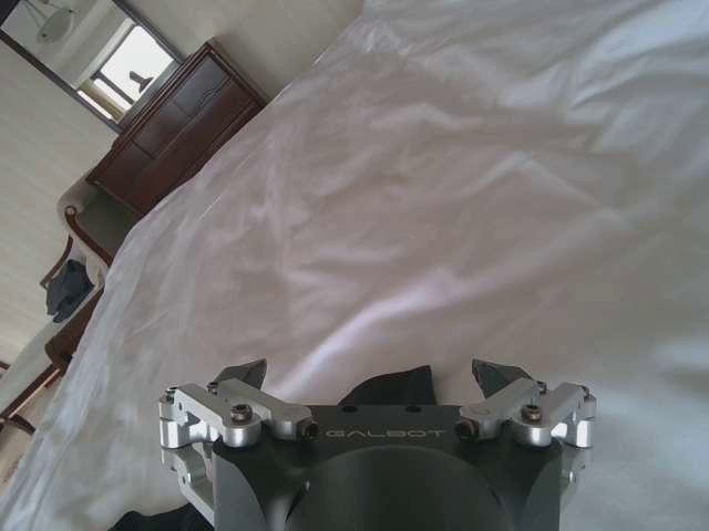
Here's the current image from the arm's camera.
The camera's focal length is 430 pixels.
deeper of the surface at (114, 429) and the surface at (209, 240): the surface at (209, 240)
measured depth of the surface at (166, 38): 2808mm
nearest pick (the surface at (339, 231), the surface at (187, 147)): the surface at (339, 231)
the surface at (73, 157) camera distance: 3057mm
camera depth of the surface at (579, 319): 221mm
